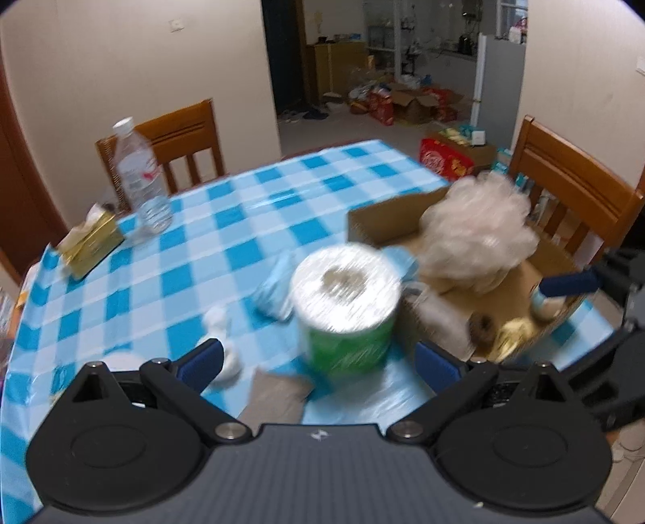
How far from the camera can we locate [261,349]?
0.34 m

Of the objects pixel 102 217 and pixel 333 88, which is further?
pixel 333 88

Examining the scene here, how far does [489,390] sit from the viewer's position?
0.08m

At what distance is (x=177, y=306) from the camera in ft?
1.28

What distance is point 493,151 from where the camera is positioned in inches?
63.44

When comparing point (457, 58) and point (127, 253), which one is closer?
point (127, 253)

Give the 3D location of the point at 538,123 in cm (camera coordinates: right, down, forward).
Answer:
(57.5, -38.7, 55.9)

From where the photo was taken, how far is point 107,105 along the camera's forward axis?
1361mm

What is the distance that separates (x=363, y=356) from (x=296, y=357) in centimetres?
8.8

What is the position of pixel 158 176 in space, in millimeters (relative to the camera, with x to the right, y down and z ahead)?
(-290, -171, 467)

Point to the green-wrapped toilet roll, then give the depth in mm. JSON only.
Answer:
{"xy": [346, 306], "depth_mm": 252}

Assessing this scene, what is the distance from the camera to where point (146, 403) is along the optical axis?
0.09 meters

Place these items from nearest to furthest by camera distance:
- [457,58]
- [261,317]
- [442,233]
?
[442,233] < [261,317] < [457,58]

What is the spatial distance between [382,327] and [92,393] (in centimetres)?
22.1

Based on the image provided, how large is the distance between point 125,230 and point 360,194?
0.49 m

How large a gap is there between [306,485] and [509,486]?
0.126 ft

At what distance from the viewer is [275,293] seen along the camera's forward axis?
35.9cm

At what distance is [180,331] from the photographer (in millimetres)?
361
